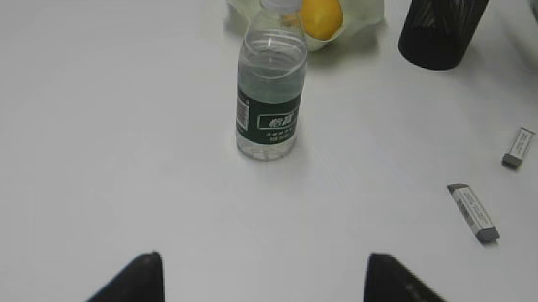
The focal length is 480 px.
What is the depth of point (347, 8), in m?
0.626
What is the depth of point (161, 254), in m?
0.387
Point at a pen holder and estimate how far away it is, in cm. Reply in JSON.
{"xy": [447, 10], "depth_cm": 51.3}
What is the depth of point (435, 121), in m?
0.508
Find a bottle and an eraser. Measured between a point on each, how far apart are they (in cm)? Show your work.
Bottle: pixel (274, 53), depth ≈ 37.7 cm
Eraser: pixel (479, 221), depth ≈ 41.6 cm
Offset in the image plane ≈ 22.6 cm
Depth offset = 41.6 - 37.7 = 3.9 cm
Distance = sqrt(offset in the image plane^2 + depth offset^2) = sqrt(22.6^2 + 3.9^2) = 22.9 cm
